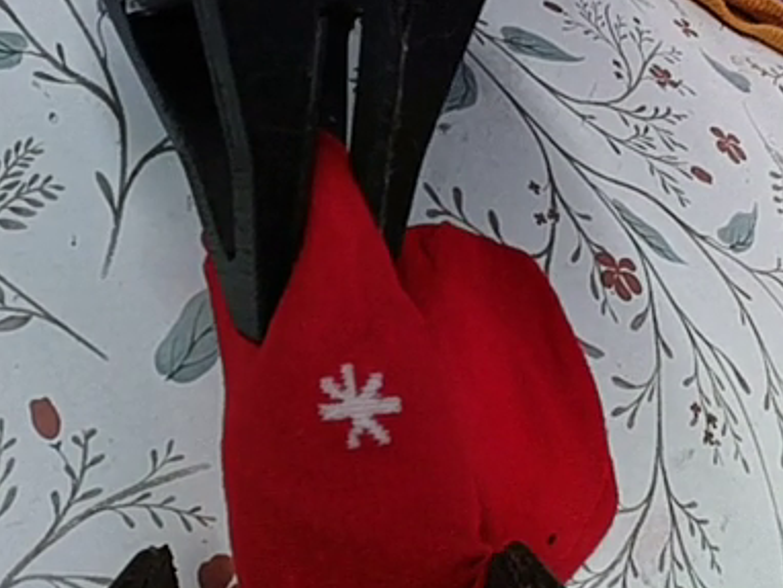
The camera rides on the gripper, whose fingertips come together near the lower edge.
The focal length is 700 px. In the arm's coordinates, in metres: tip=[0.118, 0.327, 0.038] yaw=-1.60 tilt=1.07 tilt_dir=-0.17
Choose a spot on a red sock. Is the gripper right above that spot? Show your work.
Red sock: at (413, 418)
Spot straight below the gripper: (332, 578)
Offset right in the image ≈ 0.009 m
Offset up in the image ≈ 0.021 m
Image right, in the arm's axes = (cos(yaw), sin(yaw)) = (cos(-1.60), sin(-1.60)) = (-0.029, -1.000)
Image up, in the arm's axes = (-sin(yaw), cos(yaw)) = (1.000, -0.029)
Move = offset right × image right + offset up × image up = 0.009 × (-0.029, -1.000) + 0.021 × (1.000, -0.029) = (0.021, -0.010) m
Goal = tip + move = (0.118, 0.327) + (0.021, -0.010) = (0.139, 0.317) m
Length of the move = √(0.021² + (-0.010)²) = 0.023 m
Lined up (within 0.02 m)? 0.023 ≥ 0.02, so no
